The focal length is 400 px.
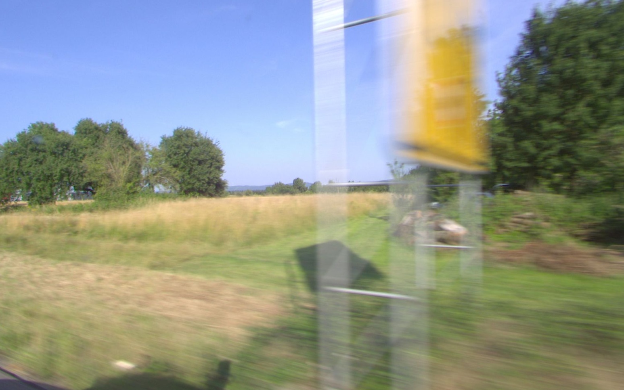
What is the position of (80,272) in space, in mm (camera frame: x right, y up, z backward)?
(-5242, -1693, -8615)

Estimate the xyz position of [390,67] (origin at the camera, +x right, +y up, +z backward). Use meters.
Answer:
(0.48, 0.75, -2.49)

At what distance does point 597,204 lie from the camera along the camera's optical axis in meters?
14.8

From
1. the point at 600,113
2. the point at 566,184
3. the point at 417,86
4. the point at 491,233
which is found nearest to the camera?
the point at 417,86

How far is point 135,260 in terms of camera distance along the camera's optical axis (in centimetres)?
931

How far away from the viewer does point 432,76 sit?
2694mm

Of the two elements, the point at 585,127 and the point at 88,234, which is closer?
the point at 88,234

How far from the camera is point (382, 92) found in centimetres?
254

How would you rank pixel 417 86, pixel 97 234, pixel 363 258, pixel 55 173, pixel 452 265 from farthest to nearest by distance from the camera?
pixel 55 173 > pixel 97 234 > pixel 363 258 > pixel 452 265 > pixel 417 86

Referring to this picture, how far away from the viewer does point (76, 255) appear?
11217mm

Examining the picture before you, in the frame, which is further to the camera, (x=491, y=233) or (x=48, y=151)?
(x=48, y=151)

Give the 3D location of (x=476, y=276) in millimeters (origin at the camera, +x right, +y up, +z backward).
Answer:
(3364, -1618, -8386)

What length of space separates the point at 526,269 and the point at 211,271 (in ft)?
21.9

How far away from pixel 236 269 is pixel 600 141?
1570cm

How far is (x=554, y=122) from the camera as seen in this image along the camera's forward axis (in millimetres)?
18084

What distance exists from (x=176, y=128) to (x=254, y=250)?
39.2 m

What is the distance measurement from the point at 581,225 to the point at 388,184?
14.4 meters

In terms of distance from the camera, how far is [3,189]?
125ft

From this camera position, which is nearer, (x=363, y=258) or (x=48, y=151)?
(x=363, y=258)

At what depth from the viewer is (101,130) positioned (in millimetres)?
50945

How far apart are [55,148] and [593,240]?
46.4 metres

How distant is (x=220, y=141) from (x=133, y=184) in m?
14.0

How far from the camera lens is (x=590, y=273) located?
8069mm
